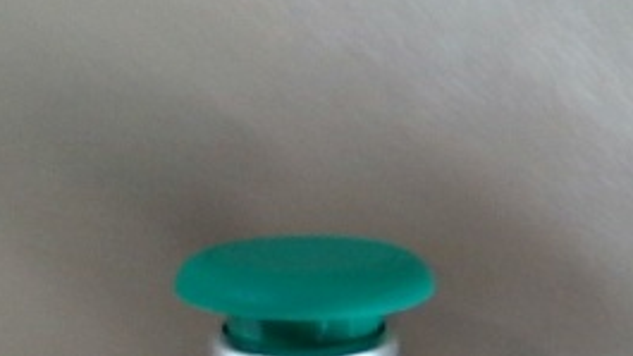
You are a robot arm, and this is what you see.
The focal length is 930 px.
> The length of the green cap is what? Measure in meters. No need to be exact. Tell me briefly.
Tip to tip, the green cap measures about 0.04 meters.
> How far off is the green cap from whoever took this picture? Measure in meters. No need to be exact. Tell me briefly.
Along the camera's viewing axis, the green cap is 0.13 meters out.
